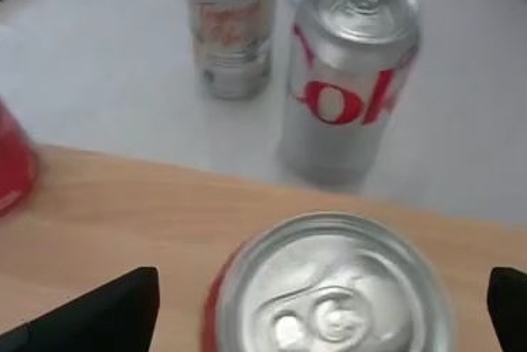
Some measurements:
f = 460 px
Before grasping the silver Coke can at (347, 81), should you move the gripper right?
Yes.

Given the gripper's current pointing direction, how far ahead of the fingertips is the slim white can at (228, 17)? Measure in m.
0.198

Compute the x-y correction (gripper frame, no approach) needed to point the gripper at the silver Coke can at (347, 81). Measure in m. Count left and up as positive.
-0.023, +0.036

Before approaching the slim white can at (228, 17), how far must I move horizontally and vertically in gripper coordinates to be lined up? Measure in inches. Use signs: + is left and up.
+1.6, +2.7

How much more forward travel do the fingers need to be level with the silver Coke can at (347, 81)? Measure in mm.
133

